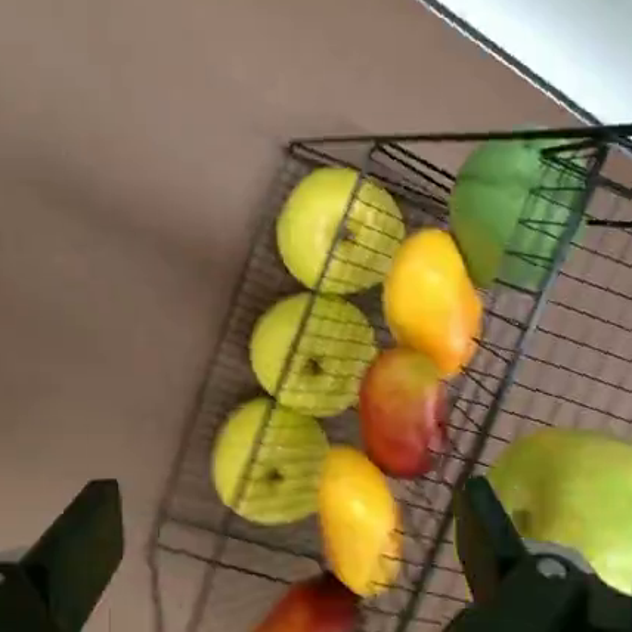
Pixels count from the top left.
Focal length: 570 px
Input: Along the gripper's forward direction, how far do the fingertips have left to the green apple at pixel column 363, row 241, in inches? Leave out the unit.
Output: 12.9
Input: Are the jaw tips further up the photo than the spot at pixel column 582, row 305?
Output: no
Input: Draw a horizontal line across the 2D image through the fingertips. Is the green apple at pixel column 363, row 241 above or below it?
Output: above
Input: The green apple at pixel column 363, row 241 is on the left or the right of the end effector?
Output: right
